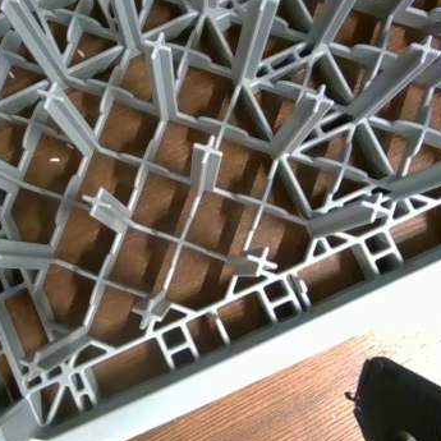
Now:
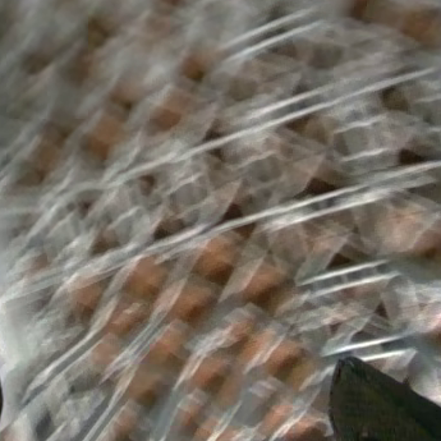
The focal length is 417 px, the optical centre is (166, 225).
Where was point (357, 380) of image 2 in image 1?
on the gripper
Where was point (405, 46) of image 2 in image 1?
out of view
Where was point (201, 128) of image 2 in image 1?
out of view
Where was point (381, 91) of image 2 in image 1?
out of view
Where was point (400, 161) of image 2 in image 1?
out of view
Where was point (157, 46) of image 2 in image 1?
out of view
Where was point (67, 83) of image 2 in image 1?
out of view
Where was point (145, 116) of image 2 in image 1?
out of view
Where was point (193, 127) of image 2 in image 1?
out of view
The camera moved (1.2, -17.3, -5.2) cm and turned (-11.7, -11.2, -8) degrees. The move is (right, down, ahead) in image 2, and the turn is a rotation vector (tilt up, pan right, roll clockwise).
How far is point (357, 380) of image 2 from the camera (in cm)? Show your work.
In image 1: it moves with the camera, so can't triangulate
Estimated depth ≈ 8.3 cm
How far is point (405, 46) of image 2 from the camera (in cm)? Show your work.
In image 1: out of view, so can't triangulate
Estimated depth ≈ 25.5 cm
